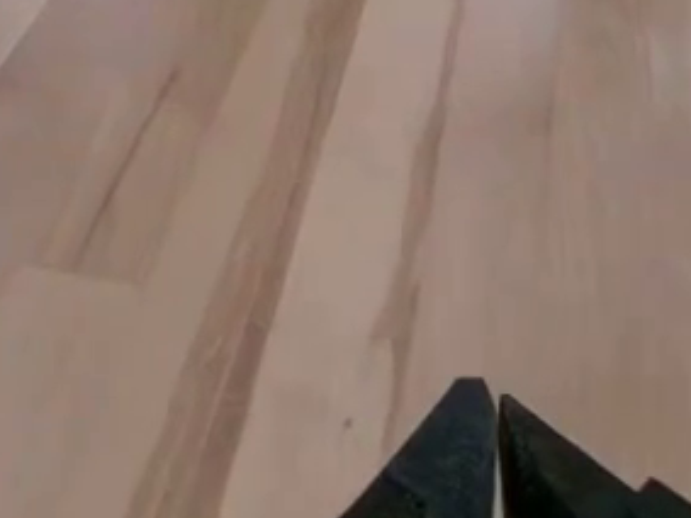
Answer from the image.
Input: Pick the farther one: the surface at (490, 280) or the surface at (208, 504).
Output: That would be the surface at (490, 280).
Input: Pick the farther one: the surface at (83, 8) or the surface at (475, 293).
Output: That would be the surface at (83, 8).
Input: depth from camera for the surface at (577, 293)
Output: 11.3 inches.
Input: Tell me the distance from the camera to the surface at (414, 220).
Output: Its depth is about 11.9 inches.
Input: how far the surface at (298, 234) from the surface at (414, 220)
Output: The distance is about 1.8 inches.
